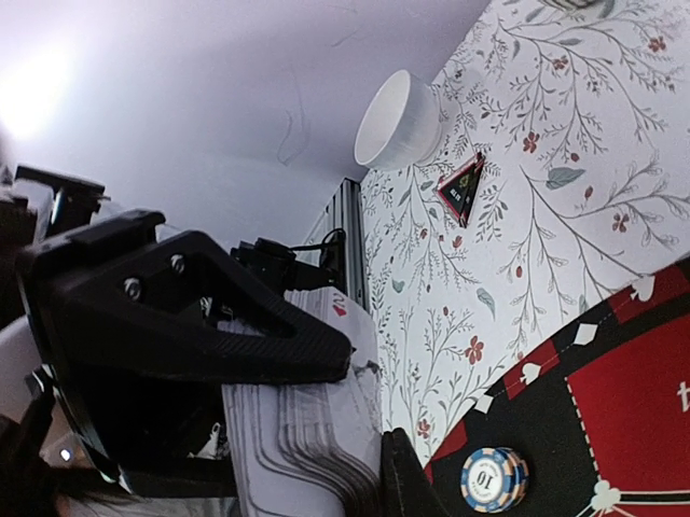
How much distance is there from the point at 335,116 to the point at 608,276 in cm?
47.5

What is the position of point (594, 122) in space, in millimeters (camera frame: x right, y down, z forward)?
(165, -90, 195)

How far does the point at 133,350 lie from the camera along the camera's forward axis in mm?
82

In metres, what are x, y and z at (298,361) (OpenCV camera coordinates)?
(-0.012, 0.026, 0.088)

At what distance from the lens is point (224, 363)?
3.33 inches

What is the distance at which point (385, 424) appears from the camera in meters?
0.310

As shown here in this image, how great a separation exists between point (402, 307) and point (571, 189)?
0.641 feet

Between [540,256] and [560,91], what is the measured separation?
0.438 feet

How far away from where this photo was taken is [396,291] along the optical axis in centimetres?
37.2

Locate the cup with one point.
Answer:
(398, 119)

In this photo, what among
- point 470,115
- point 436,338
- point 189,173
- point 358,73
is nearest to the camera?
point 436,338

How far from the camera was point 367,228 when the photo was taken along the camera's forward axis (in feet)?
1.606

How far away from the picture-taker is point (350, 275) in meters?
0.471

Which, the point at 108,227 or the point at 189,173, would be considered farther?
the point at 189,173

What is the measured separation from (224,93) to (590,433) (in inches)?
23.43

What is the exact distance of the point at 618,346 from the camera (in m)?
0.147

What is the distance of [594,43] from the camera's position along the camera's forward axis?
0.201 metres

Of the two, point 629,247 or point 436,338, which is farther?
point 436,338
